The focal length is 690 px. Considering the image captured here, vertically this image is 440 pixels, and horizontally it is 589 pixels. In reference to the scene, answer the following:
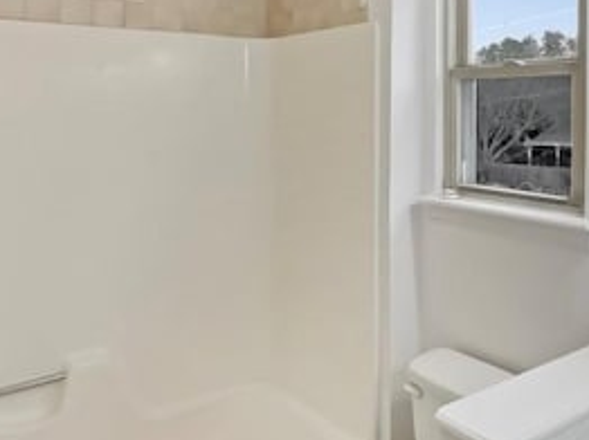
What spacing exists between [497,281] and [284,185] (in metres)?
1.03

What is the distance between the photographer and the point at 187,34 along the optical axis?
8.56 ft

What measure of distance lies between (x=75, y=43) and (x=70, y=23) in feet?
0.36

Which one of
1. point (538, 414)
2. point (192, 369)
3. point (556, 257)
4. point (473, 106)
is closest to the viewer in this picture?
point (538, 414)

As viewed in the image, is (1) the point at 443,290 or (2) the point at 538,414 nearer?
(2) the point at 538,414

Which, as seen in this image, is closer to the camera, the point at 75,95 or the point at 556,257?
the point at 556,257

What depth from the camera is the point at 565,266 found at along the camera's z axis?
1.79 m

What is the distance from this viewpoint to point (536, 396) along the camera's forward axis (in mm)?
1361

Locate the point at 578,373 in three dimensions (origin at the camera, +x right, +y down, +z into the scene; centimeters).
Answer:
(63, 34, 145)

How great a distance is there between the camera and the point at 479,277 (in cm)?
206

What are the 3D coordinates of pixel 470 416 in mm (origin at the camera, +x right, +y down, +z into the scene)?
(343, 381, 1294)

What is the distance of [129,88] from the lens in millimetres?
2501

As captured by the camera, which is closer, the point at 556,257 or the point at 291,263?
the point at 556,257

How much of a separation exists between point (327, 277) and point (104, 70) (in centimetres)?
104

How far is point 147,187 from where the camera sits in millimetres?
2558

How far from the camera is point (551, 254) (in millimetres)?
1822

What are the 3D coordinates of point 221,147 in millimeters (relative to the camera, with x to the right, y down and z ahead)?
(-263, -273, 2687)

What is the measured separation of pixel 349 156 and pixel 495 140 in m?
0.50

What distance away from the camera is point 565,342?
1801 millimetres

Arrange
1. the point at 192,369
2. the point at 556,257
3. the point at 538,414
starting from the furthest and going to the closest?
the point at 192,369 → the point at 556,257 → the point at 538,414

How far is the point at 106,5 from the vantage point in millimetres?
2527

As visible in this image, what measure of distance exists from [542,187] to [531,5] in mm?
529

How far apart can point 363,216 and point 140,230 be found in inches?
32.1
